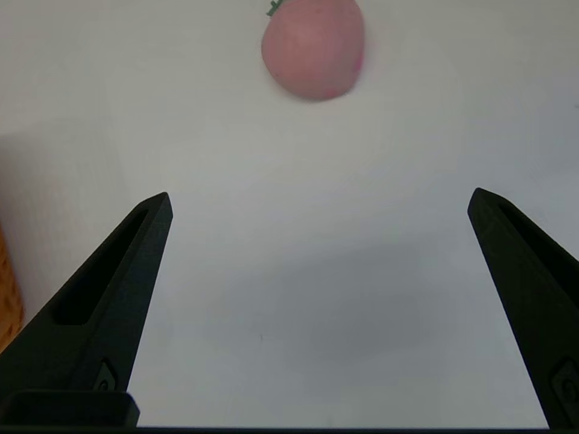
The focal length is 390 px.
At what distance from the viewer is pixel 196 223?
0.951 feet

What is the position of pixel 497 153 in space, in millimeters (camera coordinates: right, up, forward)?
(147, 45, 277)

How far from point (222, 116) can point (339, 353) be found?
0.639ft

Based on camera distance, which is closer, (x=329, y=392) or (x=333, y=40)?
(x=333, y=40)

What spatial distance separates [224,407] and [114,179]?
19.0 centimetres

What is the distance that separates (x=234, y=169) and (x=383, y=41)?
14.2 cm

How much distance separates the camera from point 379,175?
0.282 metres

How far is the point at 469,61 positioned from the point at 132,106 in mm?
250

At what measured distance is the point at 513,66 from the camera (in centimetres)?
27.7

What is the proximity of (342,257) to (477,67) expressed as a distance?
0.167 m

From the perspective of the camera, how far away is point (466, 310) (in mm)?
278

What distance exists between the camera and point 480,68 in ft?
0.913

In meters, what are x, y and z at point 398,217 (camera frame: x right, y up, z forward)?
(0.079, -0.001, 0.281)

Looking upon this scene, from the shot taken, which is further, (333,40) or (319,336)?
(319,336)

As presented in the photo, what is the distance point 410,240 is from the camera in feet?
0.920

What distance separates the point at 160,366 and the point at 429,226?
224 mm

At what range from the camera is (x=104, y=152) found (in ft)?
0.967

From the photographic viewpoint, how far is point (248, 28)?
289 millimetres

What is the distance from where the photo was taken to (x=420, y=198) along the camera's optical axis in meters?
0.280

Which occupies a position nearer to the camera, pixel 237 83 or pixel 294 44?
pixel 294 44

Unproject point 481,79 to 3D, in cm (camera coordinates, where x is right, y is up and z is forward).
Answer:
(13.7, 9.8, 27.8)
